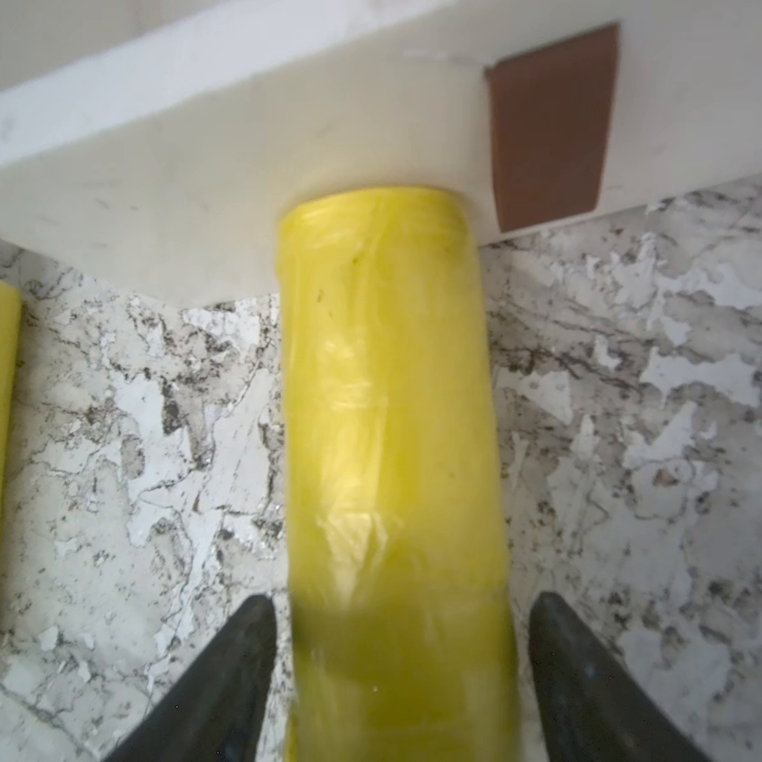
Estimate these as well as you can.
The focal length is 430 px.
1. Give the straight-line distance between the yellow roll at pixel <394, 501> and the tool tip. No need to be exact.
From the end effector fingertips to the yellow roll at pixel <394, 501> it is 3 cm.
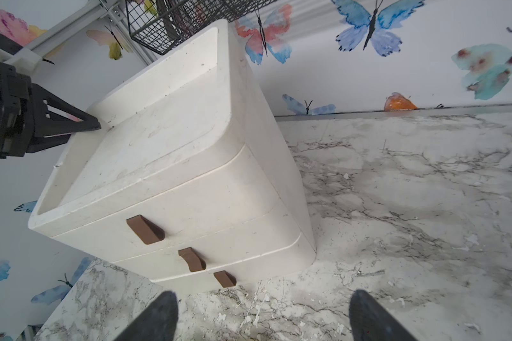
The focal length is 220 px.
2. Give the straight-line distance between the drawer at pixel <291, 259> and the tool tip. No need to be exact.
From the end effector fingertips to the drawer at pixel <291, 259> it is 22 cm.
